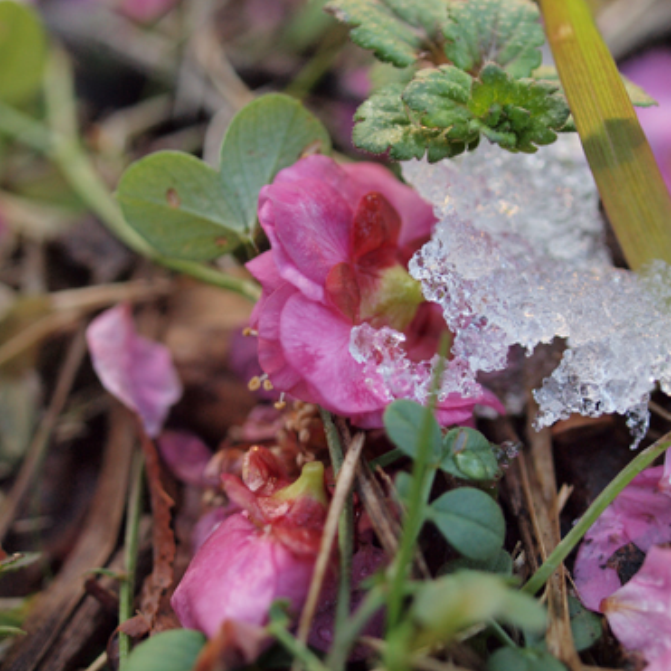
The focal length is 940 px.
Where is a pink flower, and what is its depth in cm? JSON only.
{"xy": [342, 283], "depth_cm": 8.9}
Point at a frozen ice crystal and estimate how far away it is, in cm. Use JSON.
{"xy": [556, 286], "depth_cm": 9.7}
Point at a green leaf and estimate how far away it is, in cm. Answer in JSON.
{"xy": [471, 606], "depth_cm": 6.8}
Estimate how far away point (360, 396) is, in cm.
8.6
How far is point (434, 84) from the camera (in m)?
0.09
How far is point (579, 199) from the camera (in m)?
0.11
